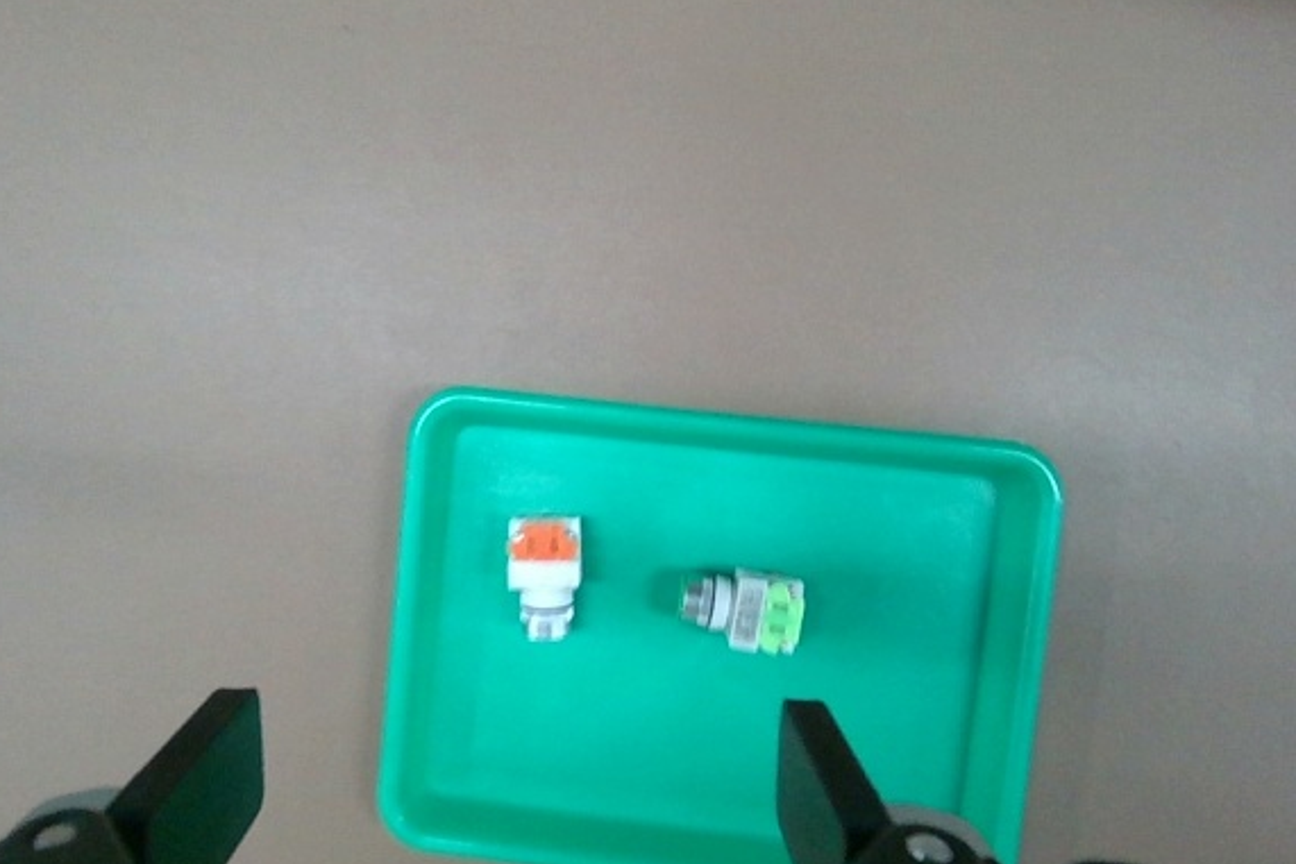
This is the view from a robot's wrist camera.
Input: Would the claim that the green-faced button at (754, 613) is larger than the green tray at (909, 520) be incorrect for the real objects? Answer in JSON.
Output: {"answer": "yes"}
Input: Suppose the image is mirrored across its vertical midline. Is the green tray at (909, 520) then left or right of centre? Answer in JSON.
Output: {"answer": "left"}
